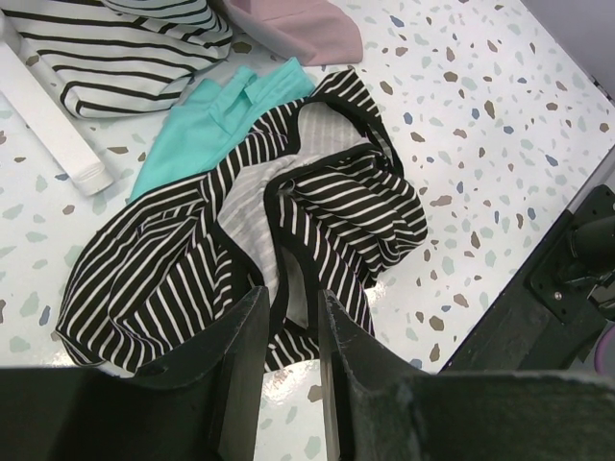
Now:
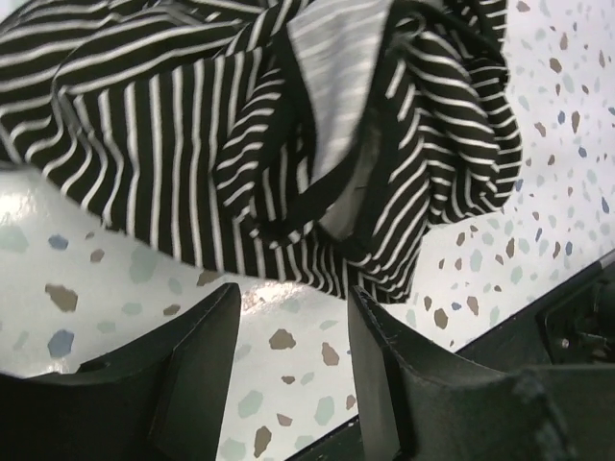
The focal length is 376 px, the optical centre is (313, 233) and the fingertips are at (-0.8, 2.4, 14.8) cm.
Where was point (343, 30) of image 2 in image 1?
[246, 217]
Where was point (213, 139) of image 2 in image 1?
[206, 302]
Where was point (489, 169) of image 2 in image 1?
[396, 225]
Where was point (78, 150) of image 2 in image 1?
[136, 344]
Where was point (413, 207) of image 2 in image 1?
[345, 286]
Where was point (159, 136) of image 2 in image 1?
[173, 319]
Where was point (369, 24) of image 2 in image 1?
[257, 210]
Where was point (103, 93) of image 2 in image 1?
[135, 312]
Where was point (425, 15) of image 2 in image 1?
[294, 176]
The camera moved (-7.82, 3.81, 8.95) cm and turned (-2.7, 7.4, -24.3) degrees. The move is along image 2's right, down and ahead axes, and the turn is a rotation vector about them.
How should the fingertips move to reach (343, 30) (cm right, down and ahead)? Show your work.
Match in image 1: (246, 217)
Lens distortion: small
With the camera's turn undone = (246, 217) rotated by (2.7, -7.4, 24.3) degrees = (212, 161)
Shift in x = 212 - 343 = -131 px
Pixels from centre = 212 - 313 = -101 px
Depth = (focal length × move right - pixels from centre × move ahead) / shift = (376 × (-7.82) - (-101) × 8.95) / (-131) = (-2940.32 - (-903.95)) / (-131) = -2036.37 / (-131) = 15.5 cm
Right of the camera = (x - centre x) × depth / focal length = (343 - 313) × 15.5 / 376 = 1.2 cm
Down from the camera = (y - centre y) × depth / focal length = (30 - 233) × 15.5 / 376 = -8.4 cm
Offset = (right, down, depth) - fingertips = (1.2, -8.4, 15.5) - (-0.8, 2.4, 14.8) = (2.0, -10.8, 0.7) cm
Between the fingers? no
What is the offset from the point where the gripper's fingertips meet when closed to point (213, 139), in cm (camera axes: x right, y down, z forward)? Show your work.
Match in image 1: (206, 302)
Lens distortion: small
With the camera's turn undone = (206, 302) rotated by (2.7, -7.4, 24.3) degrees = (137, 225)
Shift in y = 225 - 139 = 86 px
Pixels from centre = 225 - 233 = -8 px
Depth = (focal length × move down - pixels from centre × move ahead) / shift = (376 × 3.81 - (-8) × 8.95) / 86 = (1432.56 - (-71.6)) / 86 = 1504.16 / 86 = 17.5 cm
Right of the camera = (x - centre x) × depth / focal length = (213 - 313) × 17.5 / 376 = -4.7 cm
Down from the camera = (y - centre y) × depth / focal length = (139 - 233) × 17.5 / 376 = -4.4 cm
Offset = (right, down, depth) - fingertips = (-4.7, -4.4, 17.5) - (-0.8, 2.4, 14.8) = (-3.9, -6.8, 2.7) cm
Between the fingers? no
